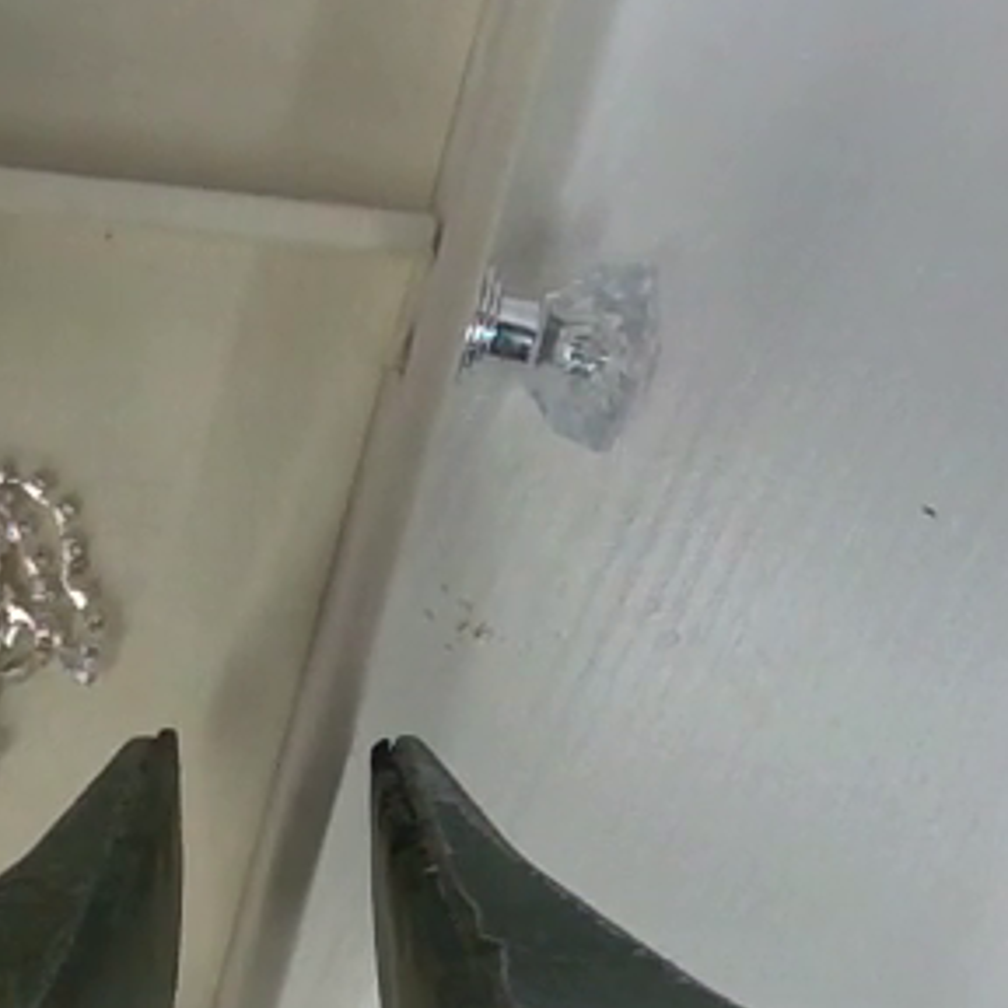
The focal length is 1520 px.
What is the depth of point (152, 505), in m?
0.165
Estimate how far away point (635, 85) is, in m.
0.152
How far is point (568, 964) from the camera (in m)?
0.089
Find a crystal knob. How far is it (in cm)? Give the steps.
Pixel: (568, 337)
Edge pixels: (463, 357), (656, 357)
Apparent size = 656 - 463 = 193 px
Real size: about 2.0 cm
Depth = focal length * real size / apparent size = 1520 * 2.0 / 193 = 15.8 cm
